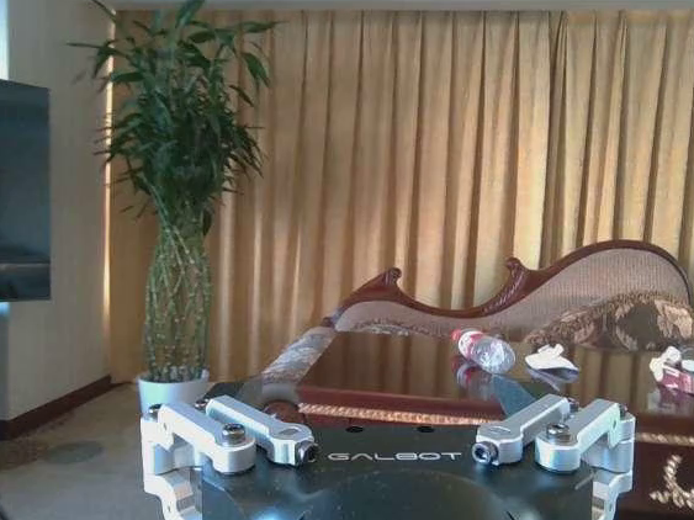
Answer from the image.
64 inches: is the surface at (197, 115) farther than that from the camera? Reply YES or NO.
YES.
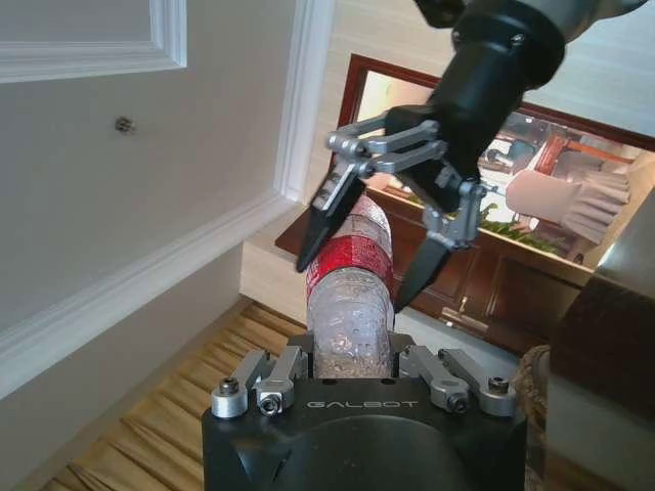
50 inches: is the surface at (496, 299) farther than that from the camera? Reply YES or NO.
YES.
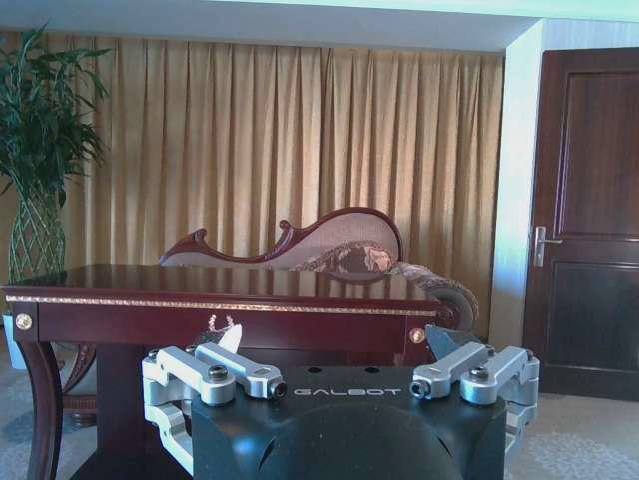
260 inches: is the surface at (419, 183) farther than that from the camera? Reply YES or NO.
NO.
